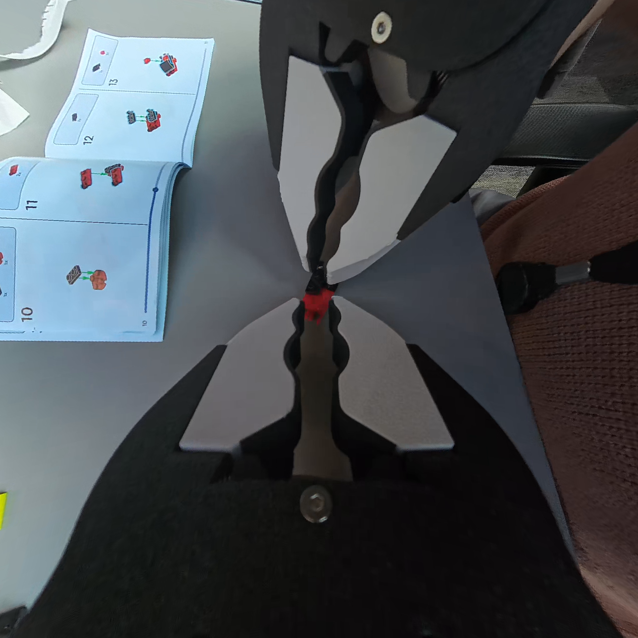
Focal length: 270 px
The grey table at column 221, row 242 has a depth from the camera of 18 centimetres.
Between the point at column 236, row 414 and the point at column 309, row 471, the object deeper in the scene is the point at column 309, row 471.
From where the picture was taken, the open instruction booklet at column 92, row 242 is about 16 centimetres away.
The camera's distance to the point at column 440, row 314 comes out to 17 centimetres.
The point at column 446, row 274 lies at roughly 17 centimetres from the camera.
